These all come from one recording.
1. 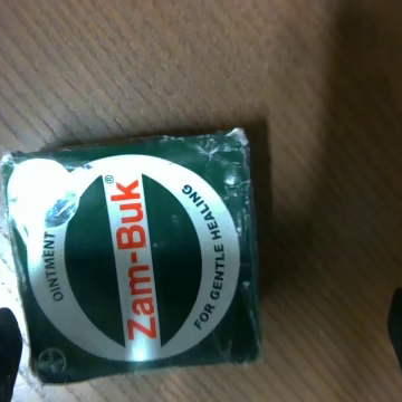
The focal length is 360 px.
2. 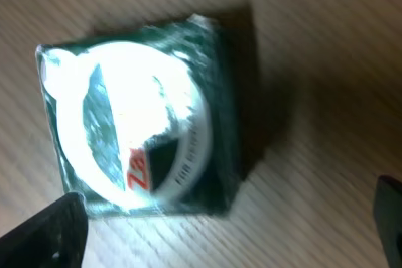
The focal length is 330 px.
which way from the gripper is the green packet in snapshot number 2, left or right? left
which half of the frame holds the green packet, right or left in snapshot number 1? left
